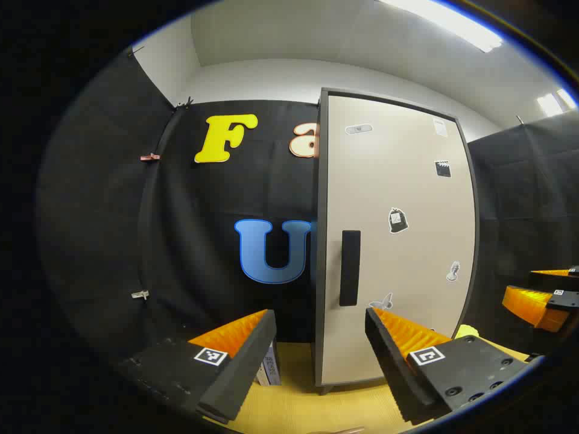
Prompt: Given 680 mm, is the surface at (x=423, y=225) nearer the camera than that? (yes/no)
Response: yes

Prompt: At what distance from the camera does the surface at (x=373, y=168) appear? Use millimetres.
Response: 325 mm

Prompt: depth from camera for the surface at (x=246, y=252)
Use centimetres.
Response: 78.4 cm

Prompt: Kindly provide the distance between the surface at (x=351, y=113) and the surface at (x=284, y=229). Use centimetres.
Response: 57.7 cm

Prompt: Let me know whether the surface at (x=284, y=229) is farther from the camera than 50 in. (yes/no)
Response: no

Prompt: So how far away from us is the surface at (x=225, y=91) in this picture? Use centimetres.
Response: 91.3 cm

